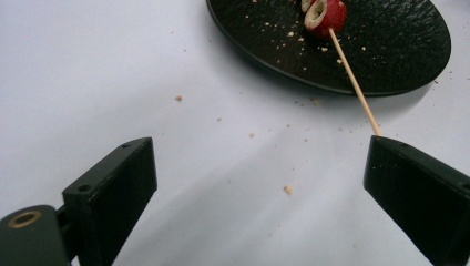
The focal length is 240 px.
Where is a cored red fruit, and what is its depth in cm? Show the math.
Position in the image: (325, 16)
Edges: (305, 19), (344, 19)
Apparent span = 344 - 305 = 39 px
True span ≈ 3.0 cm
Distance from the camera = focal length · true span / apparent span = 240 · 3.0 / 39 = 18.5 cm
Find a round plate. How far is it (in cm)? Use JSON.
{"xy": [394, 36], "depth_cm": 20.9}
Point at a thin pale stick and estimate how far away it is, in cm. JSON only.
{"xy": [356, 84], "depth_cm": 15.5}
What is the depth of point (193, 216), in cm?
12.8
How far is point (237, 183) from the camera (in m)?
0.140
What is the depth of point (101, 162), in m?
0.072
